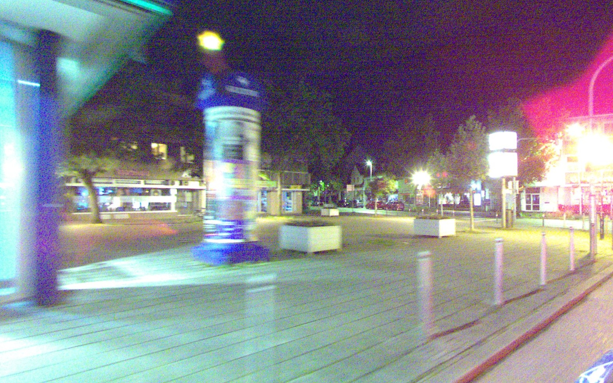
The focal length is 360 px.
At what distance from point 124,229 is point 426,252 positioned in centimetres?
1447

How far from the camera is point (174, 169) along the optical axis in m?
25.9

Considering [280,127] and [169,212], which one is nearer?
[280,127]

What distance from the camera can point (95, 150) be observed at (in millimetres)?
18488

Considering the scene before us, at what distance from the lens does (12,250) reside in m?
4.92

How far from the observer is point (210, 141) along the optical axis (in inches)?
321

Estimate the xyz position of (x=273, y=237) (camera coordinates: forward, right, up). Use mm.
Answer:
(13846, -1275, -1684)

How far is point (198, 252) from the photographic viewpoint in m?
8.34

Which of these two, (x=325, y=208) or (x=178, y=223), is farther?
(x=325, y=208)

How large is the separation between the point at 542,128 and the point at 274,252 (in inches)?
1488

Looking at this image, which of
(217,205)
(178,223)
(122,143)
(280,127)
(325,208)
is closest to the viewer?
(217,205)

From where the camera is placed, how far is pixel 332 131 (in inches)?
1084

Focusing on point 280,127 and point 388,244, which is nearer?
point 388,244

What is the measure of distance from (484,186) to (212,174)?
159ft

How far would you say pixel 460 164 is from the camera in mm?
17397

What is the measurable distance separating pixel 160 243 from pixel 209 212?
14.5ft

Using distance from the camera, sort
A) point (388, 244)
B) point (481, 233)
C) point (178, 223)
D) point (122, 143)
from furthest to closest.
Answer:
point (178, 223), point (122, 143), point (481, 233), point (388, 244)

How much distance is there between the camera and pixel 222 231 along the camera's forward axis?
26.1 ft

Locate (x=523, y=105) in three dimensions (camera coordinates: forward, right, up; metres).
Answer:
(38.62, 22.85, 8.66)

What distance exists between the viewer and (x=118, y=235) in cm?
1467

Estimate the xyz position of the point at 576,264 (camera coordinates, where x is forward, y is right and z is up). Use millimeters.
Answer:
(7540, 5566, -1448)

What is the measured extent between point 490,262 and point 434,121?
47.4 metres

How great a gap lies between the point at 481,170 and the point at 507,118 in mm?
28806
